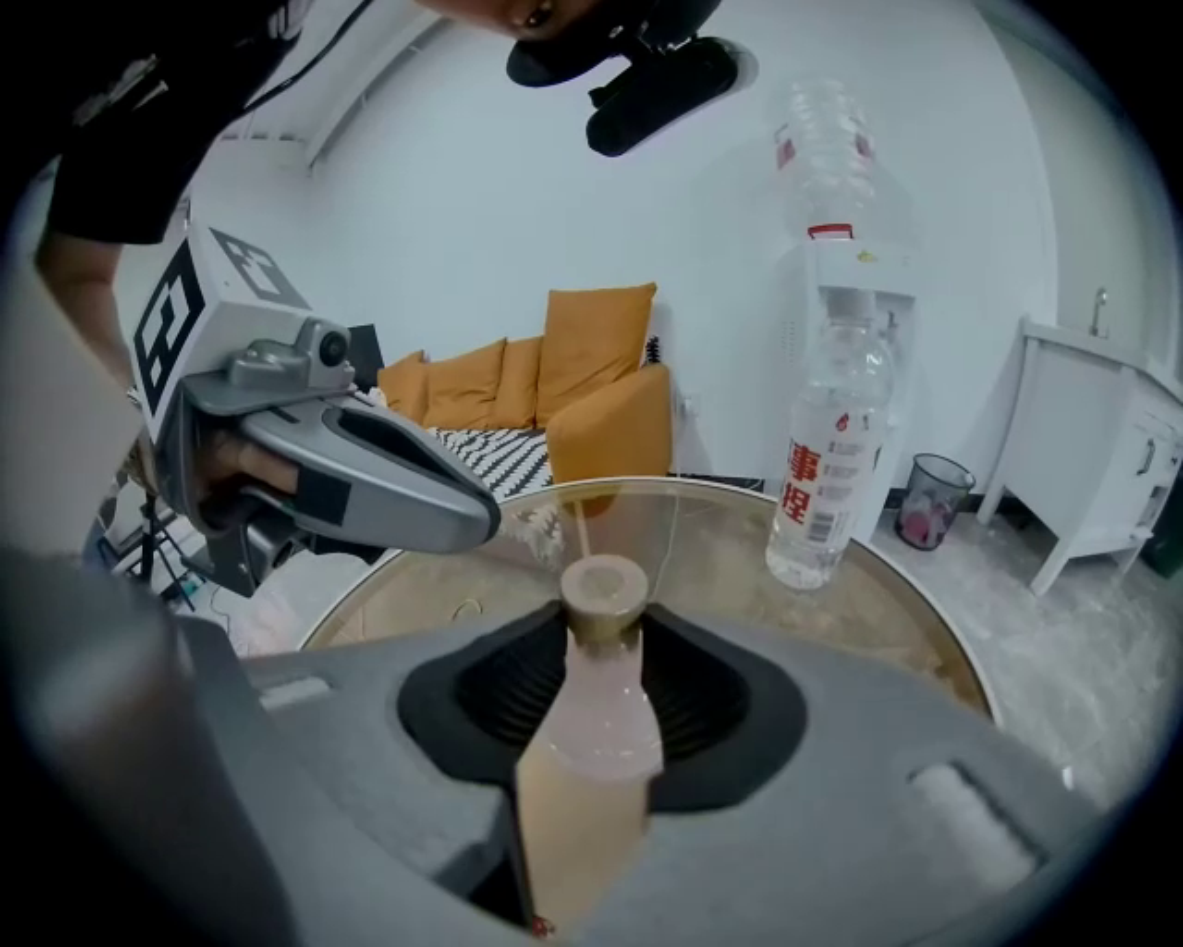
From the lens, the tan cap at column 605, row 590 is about 99 millimeters away.
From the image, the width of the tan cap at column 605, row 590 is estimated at 31 millimeters.
